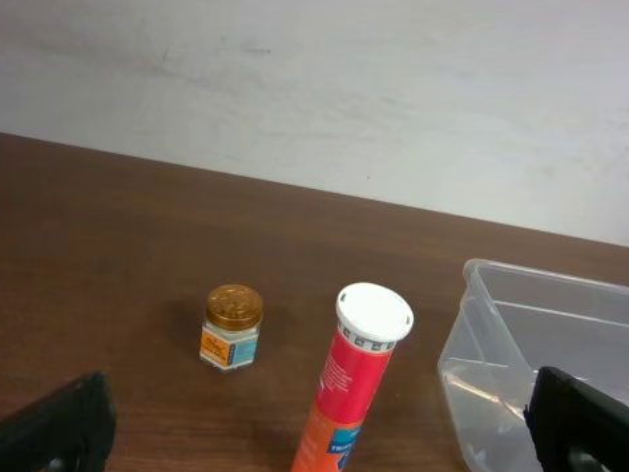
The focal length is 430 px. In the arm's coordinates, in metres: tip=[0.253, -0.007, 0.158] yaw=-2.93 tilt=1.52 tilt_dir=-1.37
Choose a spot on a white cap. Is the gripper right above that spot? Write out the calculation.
White cap: at (373, 311)
Going straight down, the gripper lands: below the image
Gap right in the image ≈ 0.028 m
Gap up in the image ≈ 0.077 m
Image right, in the arm's axes = (cos(yaw), sin(yaw)) = (cos(-2.93), sin(-2.93)) = (-0.978, -0.210)
Image up, in the arm's axes = (-sin(yaw), cos(yaw)) = (0.210, -0.978)
Move = gap right * image right + gap up * image up = 0.028 * (-0.978, -0.210) + 0.077 * (0.210, -0.978) = (-0.011, -0.081) m
New position = tip + move = (0.253, -0.007) + (-0.011, -0.081) = (0.242, -0.088) m
Distance to move = sqrt((-0.011)^2 + (-0.081)^2) = 0.082 m
Lined up (within 0.02 m)? 0.082 >= 0.02, so no
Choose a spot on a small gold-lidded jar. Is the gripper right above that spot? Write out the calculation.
Small gold-lidded jar: at (234, 301)
Going straight down, the gripper lands: below the image
Gap right in the image ≈ -0.037 m
Gap up in the image ≈ 0.175 m
Image right, in the arm's axes = (cos(yaw), sin(yaw)) = (cos(-2.93), sin(-2.93)) = (-0.978, -0.210)
Image up, in the arm's axes = (-sin(yaw), cos(yaw)) = (0.210, -0.978)
Move = gap right * image right + gap up * image up = -0.037 * (-0.978, -0.210) + 0.175 * (0.210, -0.978) = (0.073, -0.163) m
New position = tip + move = (0.253, -0.007) + (0.073, -0.163) = (0.326, -0.170) m
Distance to move = sqrt(0.073^2 + (-0.163)^2) = 0.179 m
Lined up (within 0.02 m)? 0.179 >= 0.02, so no
